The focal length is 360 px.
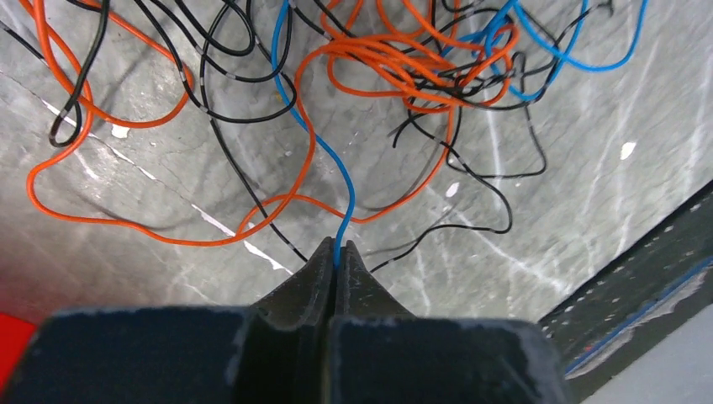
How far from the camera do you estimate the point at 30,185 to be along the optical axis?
129 mm

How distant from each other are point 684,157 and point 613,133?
6.4 cm

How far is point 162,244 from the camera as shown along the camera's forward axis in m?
0.153

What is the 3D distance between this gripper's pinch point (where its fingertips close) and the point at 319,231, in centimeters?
2.4

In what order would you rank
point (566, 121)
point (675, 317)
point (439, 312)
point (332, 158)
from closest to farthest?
point (332, 158), point (566, 121), point (439, 312), point (675, 317)

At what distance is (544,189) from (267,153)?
0.147 metres

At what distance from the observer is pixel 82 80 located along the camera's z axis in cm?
11.5

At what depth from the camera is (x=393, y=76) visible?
137mm

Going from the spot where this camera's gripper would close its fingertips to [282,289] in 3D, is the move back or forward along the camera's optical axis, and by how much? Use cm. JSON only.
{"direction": "back", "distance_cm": 5.8}

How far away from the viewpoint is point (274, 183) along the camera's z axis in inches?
6.06

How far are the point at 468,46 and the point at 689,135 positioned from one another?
16.8 centimetres

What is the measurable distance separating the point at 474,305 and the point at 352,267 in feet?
0.468

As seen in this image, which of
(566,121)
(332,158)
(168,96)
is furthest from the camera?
(566,121)

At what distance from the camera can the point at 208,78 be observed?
0.130 m

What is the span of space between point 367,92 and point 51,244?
5.42 inches

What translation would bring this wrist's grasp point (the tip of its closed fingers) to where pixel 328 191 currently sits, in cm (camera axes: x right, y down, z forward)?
(-0.6, -2.3, 1.3)

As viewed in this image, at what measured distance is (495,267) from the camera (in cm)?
21.2

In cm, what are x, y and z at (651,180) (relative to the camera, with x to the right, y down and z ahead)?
(17.7, -1.4, 21.5)

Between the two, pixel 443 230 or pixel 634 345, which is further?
pixel 634 345

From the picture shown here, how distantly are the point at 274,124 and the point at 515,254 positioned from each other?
15.6cm

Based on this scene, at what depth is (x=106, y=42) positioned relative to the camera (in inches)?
4.62

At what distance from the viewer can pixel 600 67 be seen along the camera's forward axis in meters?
0.168

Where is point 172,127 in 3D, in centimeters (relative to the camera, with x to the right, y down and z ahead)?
(-6.8, -2.8, 13.4)

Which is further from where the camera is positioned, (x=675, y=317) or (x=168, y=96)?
(x=675, y=317)

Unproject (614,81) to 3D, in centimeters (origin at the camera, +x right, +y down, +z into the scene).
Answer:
(12.7, -6.0, 17.6)

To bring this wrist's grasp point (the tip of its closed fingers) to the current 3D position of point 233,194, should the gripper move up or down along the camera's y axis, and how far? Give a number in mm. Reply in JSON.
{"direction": "up", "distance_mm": 22}

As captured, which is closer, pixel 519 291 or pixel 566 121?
pixel 566 121
